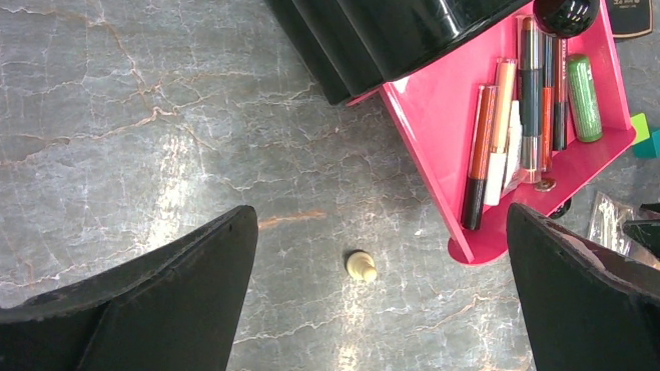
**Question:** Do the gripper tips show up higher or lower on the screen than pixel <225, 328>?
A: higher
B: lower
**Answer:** A

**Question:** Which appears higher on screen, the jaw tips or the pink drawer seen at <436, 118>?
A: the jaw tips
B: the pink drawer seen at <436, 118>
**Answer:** B

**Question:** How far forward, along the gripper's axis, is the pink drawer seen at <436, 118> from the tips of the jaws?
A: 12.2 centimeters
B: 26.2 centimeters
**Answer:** A

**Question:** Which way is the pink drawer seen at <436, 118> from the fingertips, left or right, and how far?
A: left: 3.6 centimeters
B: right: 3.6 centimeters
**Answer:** B

